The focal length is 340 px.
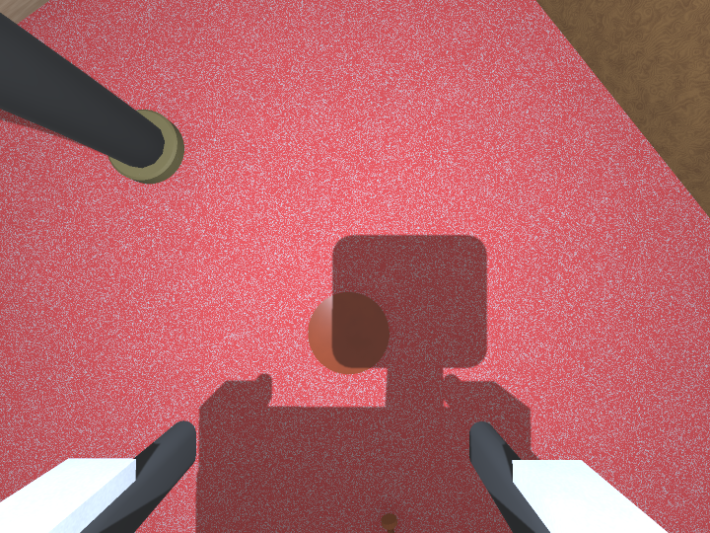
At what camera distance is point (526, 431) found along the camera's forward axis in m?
0.42

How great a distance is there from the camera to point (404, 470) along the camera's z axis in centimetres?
41.7

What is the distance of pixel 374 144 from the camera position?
434 mm

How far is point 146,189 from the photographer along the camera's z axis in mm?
439

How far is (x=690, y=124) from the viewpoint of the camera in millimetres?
435

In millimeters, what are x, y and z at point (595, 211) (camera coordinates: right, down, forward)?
(301, -69, 425)

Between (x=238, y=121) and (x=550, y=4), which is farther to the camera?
(x=550, y=4)

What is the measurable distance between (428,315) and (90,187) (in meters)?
0.47

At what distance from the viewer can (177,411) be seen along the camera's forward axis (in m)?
0.43

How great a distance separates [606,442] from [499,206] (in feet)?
1.04

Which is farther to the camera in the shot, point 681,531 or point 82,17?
point 82,17

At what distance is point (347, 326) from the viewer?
42.2cm

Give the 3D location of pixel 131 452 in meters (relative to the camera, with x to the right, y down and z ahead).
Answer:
(-0.280, 0.233, 0.425)

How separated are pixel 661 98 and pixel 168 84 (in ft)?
2.12

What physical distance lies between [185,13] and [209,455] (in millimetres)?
571

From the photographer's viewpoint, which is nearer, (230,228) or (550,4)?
(230,228)

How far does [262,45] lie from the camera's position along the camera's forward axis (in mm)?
443
